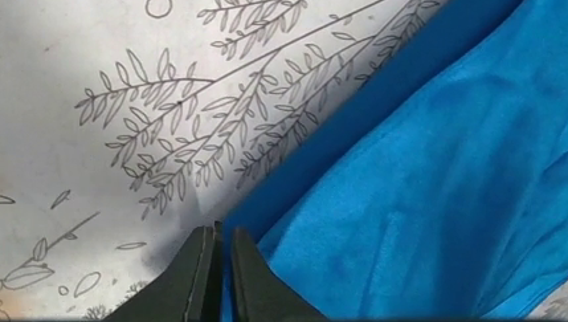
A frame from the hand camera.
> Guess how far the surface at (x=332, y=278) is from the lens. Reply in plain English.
Along the camera's viewing axis, the surface at (x=332, y=278) is 19.8 centimetres out.
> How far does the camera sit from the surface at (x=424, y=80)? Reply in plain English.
Seen from the camera, the surface at (x=424, y=80) lies at a depth of 18.0 centimetres.
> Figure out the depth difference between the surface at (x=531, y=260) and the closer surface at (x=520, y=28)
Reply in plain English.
The distance from the camera to the surface at (x=531, y=260) minus the distance to the surface at (x=520, y=28) comes out to 11.7 centimetres.
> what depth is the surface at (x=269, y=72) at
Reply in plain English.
Along the camera's viewing axis, the surface at (x=269, y=72) is 15.6 centimetres out.
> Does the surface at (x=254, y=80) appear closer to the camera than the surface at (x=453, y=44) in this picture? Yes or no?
Yes.
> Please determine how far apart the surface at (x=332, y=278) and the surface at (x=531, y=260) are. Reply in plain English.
As the crow flies, the surface at (x=332, y=278) to the surface at (x=531, y=260) is 16.1 centimetres.
